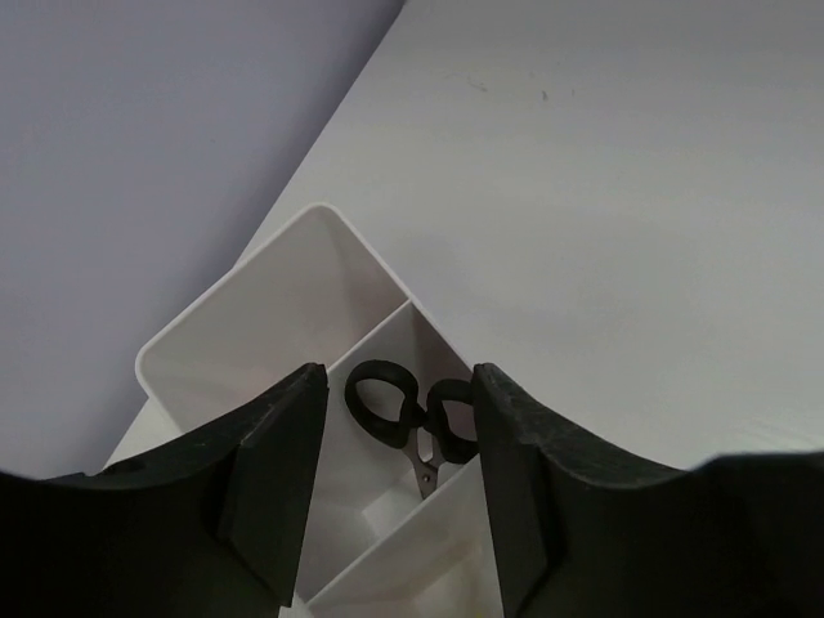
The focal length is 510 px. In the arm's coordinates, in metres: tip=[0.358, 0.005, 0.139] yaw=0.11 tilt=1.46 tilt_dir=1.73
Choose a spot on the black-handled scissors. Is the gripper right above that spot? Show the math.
Black-handled scissors: at (399, 434)
Spot straight below the gripper: (425, 402)
Error right in the picture ≈ -0.017 m
Error up in the picture ≈ -0.004 m
Picture right, in the arm's axes = (cos(yaw), sin(yaw)) = (cos(0.11), sin(0.11)) = (0.994, 0.110)
Picture up, in the arm's axes = (-sin(yaw), cos(yaw)) = (-0.110, 0.994)
Move = error right × picture right + error up × picture up = -0.017 × (0.994, 0.110) + (-0.004) × (-0.110, 0.994) = (-0.016, -0.006) m
Target = tip + move = (0.358, 0.005) + (-0.016, -0.006) = (0.342, -0.001) m
Length of the move = √((-0.016)² + (-0.006)²) = 0.017 m
Lined up (within 0.02 m)? 0.017 < 0.02, so yes
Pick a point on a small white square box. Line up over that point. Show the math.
Small white square box: at (313, 296)
Spot straight below the gripper: (425, 402)
Error right in the picture ≈ -0.048 m
Error up in the picture ≈ 0.054 m
Picture right, in the arm's axes = (cos(yaw), sin(yaw)) = (cos(0.11), sin(0.11)) = (0.994, 0.110)
Picture up, in the arm's axes = (-sin(yaw), cos(yaw)) = (-0.110, 0.994)
Move = error right × picture right + error up × picture up = -0.048 × (0.994, 0.110) + 0.054 × (-0.110, 0.994) = (-0.054, 0.048) m
Target = tip + move = (0.358, 0.005) + (-0.054, 0.048) = (0.304, 0.053) m
Length of the move = √((-0.054)² + 0.048²) = 0.072 m
Lined up to begin with (within 0.02 m)? 0.072 ≥ 0.02, so no
